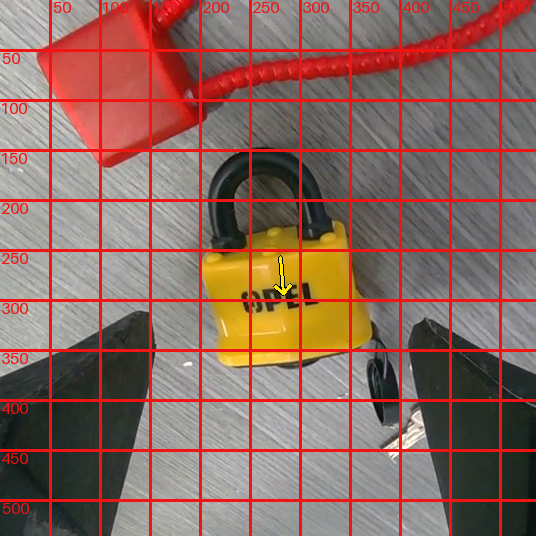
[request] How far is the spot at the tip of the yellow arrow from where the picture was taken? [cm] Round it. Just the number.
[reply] 14
